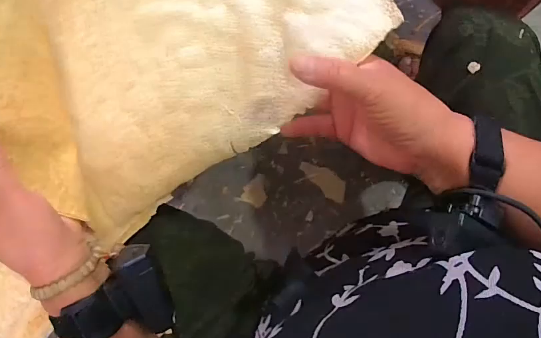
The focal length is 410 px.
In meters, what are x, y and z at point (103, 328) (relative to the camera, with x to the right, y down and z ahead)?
(-0.134, 0.121, 0.284)

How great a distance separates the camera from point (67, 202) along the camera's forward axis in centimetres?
31.4

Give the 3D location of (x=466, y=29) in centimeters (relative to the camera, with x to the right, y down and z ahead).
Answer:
(18.9, -14.3, 35.4)

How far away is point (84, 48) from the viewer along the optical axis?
38.0 cm

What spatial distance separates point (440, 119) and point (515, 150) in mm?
63

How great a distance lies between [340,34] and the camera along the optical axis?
0.31 meters

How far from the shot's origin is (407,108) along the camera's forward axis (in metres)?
0.28

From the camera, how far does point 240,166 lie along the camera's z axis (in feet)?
2.92

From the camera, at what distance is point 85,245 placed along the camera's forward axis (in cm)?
29.7

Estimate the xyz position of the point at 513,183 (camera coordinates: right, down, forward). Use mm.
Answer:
(175, 8, 258)

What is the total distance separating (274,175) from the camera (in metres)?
0.89

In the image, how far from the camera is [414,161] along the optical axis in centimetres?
29.1

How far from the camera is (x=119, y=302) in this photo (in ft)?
0.99
